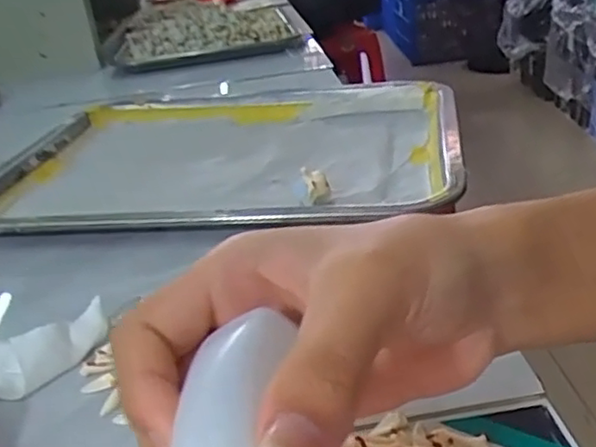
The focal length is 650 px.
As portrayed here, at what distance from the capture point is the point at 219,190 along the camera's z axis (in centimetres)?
45.8

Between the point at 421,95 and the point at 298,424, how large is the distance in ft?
1.531

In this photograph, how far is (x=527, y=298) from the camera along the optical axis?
0.209m

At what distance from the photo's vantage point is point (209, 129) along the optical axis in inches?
23.03

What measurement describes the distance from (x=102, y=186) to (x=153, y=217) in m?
0.120

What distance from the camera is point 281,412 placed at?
138 millimetres

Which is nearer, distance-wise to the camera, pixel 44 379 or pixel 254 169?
pixel 44 379

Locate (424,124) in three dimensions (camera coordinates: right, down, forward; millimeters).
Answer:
(103, -80, 529)

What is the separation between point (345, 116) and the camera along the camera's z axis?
0.579 metres

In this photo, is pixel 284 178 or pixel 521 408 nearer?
pixel 521 408

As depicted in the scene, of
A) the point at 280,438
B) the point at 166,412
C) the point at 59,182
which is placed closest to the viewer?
the point at 280,438

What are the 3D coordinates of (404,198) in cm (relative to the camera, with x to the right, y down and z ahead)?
(6.8, -1.6, 41.9)

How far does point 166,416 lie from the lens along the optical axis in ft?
0.512

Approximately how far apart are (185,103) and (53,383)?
38.0 centimetres

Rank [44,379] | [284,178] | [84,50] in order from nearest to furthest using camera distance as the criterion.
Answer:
1. [44,379]
2. [284,178]
3. [84,50]

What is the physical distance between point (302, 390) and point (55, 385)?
0.192 metres

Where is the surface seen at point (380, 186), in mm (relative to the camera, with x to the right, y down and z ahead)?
(55, -24, 434)

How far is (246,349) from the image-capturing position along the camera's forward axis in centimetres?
16.2

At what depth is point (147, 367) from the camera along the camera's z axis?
16.6cm

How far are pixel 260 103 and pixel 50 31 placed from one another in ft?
1.622

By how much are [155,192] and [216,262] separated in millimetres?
305

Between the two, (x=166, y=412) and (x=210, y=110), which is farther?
(x=210, y=110)

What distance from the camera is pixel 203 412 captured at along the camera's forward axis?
151 mm
